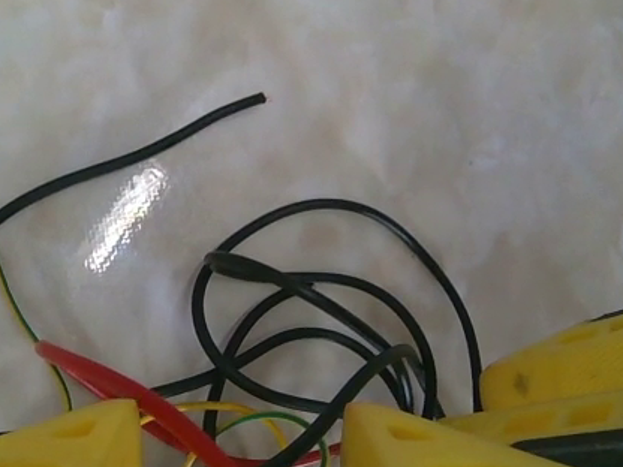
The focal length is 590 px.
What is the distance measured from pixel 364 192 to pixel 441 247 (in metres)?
0.033

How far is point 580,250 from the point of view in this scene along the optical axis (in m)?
0.233

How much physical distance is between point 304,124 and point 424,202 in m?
0.049

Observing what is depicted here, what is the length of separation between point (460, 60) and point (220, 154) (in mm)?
101

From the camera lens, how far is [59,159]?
149 millimetres

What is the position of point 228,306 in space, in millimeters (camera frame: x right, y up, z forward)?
(-24, -20, 166)

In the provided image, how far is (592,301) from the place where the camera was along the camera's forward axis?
23.2 centimetres

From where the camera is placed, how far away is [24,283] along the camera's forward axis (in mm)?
141

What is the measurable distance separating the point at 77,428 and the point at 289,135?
0.121m

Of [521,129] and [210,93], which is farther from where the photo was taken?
[521,129]

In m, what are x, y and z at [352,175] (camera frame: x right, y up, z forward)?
(0.013, 0.018, 0.191)

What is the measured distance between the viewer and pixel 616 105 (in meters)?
0.254

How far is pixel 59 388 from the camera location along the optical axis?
142 millimetres

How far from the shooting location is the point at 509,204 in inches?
8.66

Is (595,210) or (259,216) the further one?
(595,210)

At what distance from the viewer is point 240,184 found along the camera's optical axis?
0.172 m

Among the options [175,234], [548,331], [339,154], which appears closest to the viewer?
[175,234]

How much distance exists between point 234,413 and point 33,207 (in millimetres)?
78

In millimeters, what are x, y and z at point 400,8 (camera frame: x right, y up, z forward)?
(31, 79, 209)

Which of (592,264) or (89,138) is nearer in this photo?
(89,138)

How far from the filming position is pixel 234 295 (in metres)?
0.167

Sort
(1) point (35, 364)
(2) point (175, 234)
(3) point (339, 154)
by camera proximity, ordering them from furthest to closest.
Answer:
(3) point (339, 154) > (2) point (175, 234) > (1) point (35, 364)

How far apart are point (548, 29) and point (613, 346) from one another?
0.455 ft
